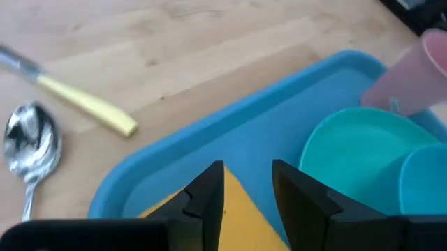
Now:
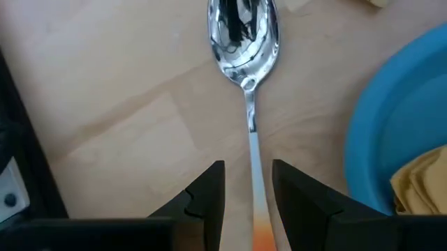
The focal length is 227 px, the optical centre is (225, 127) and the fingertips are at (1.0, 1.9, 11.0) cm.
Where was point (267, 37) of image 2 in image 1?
[49, 149]
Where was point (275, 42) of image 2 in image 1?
[55, 153]
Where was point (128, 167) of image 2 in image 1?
out of view
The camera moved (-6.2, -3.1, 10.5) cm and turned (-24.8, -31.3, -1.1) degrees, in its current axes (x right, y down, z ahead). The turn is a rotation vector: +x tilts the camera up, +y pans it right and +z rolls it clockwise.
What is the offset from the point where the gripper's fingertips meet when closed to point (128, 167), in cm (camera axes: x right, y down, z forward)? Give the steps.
In image 1: out of view, so can't triangulate
Depth by eye ≈ 16.4 cm
Right of the camera = (x - centre x) * depth / focal length = (128 - 225) * 16.4 / 227 = -7.0 cm
Down from the camera = (y - centre y) * depth / focal length = (167 - 127) * 16.4 / 227 = 2.9 cm
Offset = (right, down, depth) - fingertips = (-7.0, 2.9, 16.4) - (1.0, 1.9, 11.0) = (-8.0, 1.0, 5.4) cm
Between the fingers? no
